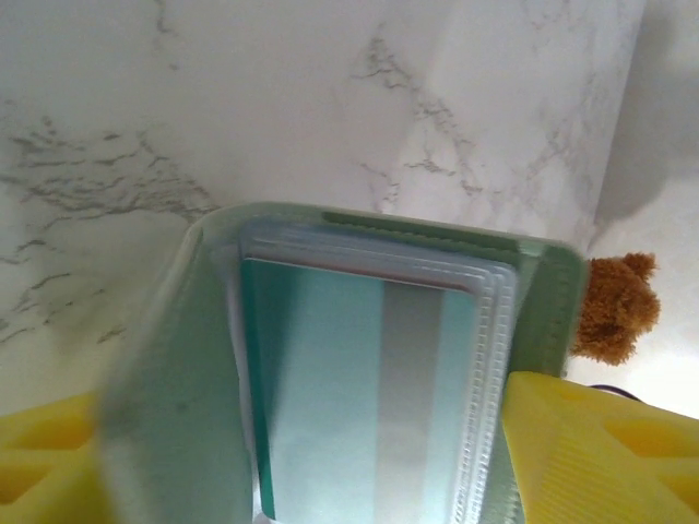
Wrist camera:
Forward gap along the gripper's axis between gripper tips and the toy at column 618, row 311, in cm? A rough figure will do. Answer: The toy at column 618, row 311 lies ahead of the gripper tips, along the gripper axis, by 28 centimeters.
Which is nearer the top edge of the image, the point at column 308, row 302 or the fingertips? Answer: The point at column 308, row 302 is closer to the top edge than the fingertips.
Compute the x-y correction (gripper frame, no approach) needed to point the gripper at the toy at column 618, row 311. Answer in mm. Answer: To center the toy at column 618, row 311 on the tool axis, the gripper moves 267 millimeters right and 183 millimeters down.
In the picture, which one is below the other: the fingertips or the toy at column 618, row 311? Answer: The fingertips appear below the toy at column 618, row 311 in the picture.
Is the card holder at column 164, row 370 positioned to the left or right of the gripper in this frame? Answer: Compared with the jaws, the card holder at column 164, row 370 is off to the left.
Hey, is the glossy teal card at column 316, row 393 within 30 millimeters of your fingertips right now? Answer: yes
